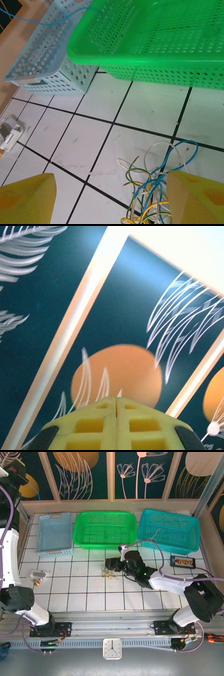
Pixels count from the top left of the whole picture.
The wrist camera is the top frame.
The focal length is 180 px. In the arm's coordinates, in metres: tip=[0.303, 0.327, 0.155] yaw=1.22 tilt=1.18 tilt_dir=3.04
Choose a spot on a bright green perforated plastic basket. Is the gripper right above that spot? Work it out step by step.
Bright green perforated plastic basket: at (199, 41)
Going straight down, the gripper lands at: (181, 217)
Offset right in the image ~ 0.087 m
Offset up in the image ~ 0.225 m
Image right, in the arm's axes = (cos(yaw), sin(yaw)) = (cos(1.22), sin(1.22)) = (0.344, 0.939)
Image up, in the arm's axes = (-sin(yaw), cos(yaw)) = (-0.939, 0.344)
Move = offset right * image right + offset up * image up = 0.087 * (0.344, 0.939) + 0.225 * (-0.939, 0.344) = (-0.181, 0.159) m
Target = tip + move = (0.303, 0.327) + (-0.181, 0.159) = (0.122, 0.486) m
Distance to move = sqrt((-0.181)**2 + 0.159**2) = 0.241 m
Lined up (within 0.02 m)? 0.241 >= 0.02, so no
